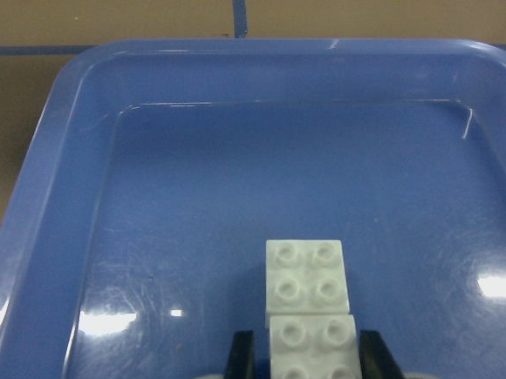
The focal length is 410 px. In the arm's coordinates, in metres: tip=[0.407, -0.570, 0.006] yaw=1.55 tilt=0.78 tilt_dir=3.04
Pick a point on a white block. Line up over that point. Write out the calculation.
White block: at (316, 378)
Going straight down, the gripper lands at: (306, 354)
Gap right in the image: about 0.000 m
Gap up in the image: about -0.013 m
Image right, in the arm's axes = (cos(yaw), sin(yaw)) = (cos(1.55), sin(1.55)) = (0.021, 1.000)
Image up, in the arm's axes = (-sin(yaw), cos(yaw)) = (-1.000, 0.021)
Move = gap right * image right + gap up * image up = 0.000 * (0.021, 1.000) + (-0.013) * (-1.000, 0.021) = (0.013, 0.000) m
New position = tip + move = (0.407, -0.570) + (0.013, 0.000) = (0.420, -0.570) m
Length of the move = sqrt(0.013^2 + 0.000^2) = 0.013 m
Lined up before moving (within 0.02 m)? 0.013 < 0.02, so yes
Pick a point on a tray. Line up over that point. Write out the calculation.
Tray: at (181, 152)
Going straight down, the gripper lands at: (306, 354)
Gap right in the image: about -0.063 m
Gap up in the image: about 0.111 m
Image right, in the arm's axes = (cos(yaw), sin(yaw)) = (cos(1.55), sin(1.55)) = (0.021, 1.000)
Image up, in the arm's axes = (-sin(yaw), cos(yaw)) = (-1.000, 0.021)
Move = gap right * image right + gap up * image up = -0.063 * (0.021, 1.000) + 0.111 * (-1.000, 0.021) = (-0.112, -0.061) m
New position = tip + move = (0.407, -0.570) + (-0.112, -0.061) = (0.295, -0.631) m
Length of the move = sqrt((-0.112)^2 + (-0.061)^2) = 0.128 m
Lined up before moving (within 0.02 m)? 0.128 >= 0.02, so no
